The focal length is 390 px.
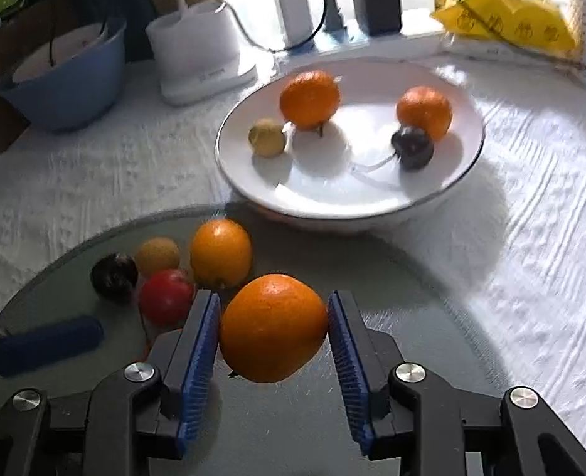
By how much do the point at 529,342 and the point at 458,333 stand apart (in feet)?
0.121

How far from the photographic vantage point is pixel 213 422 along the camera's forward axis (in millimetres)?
157

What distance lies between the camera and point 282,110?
0.264m

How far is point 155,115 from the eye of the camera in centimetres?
34.8

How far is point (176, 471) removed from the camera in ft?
0.467

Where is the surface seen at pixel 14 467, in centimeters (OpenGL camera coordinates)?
(-4.9, -4.4, -4.7)

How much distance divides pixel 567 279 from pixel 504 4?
25.2cm

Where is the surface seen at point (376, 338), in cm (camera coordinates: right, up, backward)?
(2.2, -2.7, -9.9)

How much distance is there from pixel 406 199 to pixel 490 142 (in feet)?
0.295

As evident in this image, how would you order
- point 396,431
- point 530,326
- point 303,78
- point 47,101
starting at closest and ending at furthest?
1. point 396,431
2. point 530,326
3. point 303,78
4. point 47,101

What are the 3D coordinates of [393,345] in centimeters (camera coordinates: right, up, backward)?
(2.7, -2.9, -9.7)

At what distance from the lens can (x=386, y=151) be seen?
247 millimetres

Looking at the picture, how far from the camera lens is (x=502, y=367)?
148mm

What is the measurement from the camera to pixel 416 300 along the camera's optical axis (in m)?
0.180

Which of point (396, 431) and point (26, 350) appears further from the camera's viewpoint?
point (26, 350)

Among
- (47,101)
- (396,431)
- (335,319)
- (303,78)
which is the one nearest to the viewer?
(396,431)

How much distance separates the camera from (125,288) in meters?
0.199

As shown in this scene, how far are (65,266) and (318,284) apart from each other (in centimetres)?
17.2

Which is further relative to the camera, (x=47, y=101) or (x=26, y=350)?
(x=47, y=101)

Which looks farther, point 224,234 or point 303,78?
point 303,78

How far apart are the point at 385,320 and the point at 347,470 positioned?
0.072 m

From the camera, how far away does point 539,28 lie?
0.845ft

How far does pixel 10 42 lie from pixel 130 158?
10.50 inches
